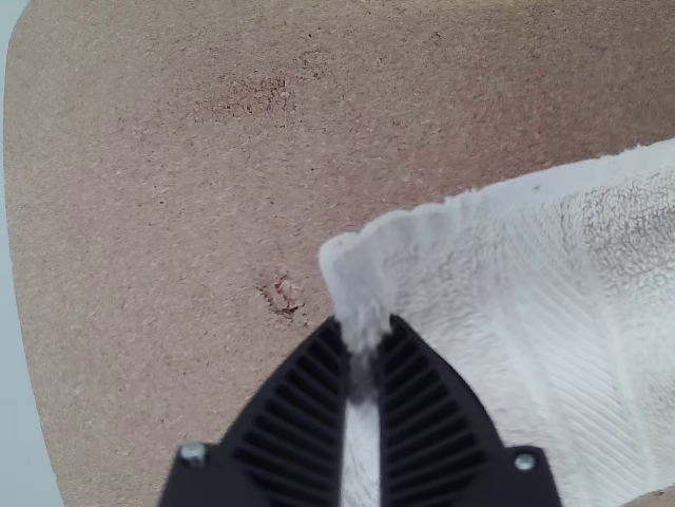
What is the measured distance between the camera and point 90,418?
0.20 m

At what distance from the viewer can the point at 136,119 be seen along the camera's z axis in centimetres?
20.3

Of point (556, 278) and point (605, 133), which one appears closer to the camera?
point (556, 278)

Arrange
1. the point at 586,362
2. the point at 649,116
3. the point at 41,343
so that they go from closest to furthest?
the point at 586,362
the point at 649,116
the point at 41,343

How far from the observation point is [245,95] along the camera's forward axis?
0.20 meters

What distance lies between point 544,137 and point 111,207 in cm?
15.9

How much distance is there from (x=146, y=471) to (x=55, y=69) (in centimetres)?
17.6

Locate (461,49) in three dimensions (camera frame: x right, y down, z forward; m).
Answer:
(0.034, -0.075, 0.189)

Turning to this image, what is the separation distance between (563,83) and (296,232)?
10.6 cm

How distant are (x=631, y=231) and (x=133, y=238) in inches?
6.57

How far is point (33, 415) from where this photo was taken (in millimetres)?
203

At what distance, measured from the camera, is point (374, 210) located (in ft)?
0.62

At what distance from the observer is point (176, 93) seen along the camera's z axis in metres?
0.20

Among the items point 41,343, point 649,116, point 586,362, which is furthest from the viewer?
point 41,343

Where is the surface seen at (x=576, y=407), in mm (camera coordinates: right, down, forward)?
(59, 40, 148)

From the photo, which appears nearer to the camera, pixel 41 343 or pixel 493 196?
pixel 493 196

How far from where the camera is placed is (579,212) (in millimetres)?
149

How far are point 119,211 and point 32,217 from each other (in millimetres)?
49

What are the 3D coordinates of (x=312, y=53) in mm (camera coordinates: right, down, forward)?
(-18, -75, 196)

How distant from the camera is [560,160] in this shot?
0.18 meters

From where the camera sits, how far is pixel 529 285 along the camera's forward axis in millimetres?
150

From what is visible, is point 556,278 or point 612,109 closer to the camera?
point 556,278

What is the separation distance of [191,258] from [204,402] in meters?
0.05
